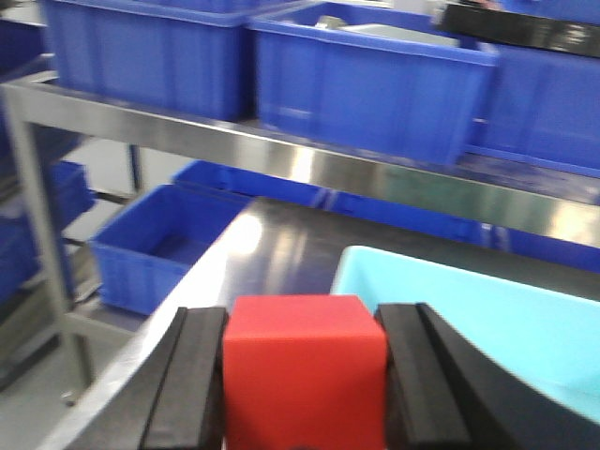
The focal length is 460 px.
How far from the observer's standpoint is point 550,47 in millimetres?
699

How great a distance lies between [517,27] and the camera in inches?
27.55

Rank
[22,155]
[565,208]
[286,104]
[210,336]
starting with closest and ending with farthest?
1. [210,336]
2. [565,208]
3. [286,104]
4. [22,155]

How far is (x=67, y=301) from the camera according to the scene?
1.00m

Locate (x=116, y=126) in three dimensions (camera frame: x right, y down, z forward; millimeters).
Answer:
(-295, -134, 752)

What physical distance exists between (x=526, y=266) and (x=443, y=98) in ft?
0.86

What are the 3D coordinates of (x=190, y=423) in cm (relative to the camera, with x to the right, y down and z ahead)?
(-1.7, 3.4, 7.3)

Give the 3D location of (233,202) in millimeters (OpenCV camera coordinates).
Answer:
(-173, -19, 1224)

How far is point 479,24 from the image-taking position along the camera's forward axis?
711 mm

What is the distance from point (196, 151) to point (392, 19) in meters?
0.47

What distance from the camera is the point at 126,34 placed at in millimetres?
731

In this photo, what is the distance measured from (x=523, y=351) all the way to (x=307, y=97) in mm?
453

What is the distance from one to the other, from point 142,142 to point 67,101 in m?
0.14

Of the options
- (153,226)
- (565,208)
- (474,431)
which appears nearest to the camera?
(474,431)

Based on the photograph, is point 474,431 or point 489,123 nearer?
point 474,431

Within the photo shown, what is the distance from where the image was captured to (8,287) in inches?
52.10

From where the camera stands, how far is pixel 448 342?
92 millimetres

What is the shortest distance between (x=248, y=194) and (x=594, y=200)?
1.09 metres

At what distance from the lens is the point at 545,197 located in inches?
24.25

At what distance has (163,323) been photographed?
1.575 ft

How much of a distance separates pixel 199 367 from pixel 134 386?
0.01 meters

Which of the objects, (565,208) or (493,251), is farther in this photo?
(493,251)

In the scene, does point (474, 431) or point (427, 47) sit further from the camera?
point (427, 47)
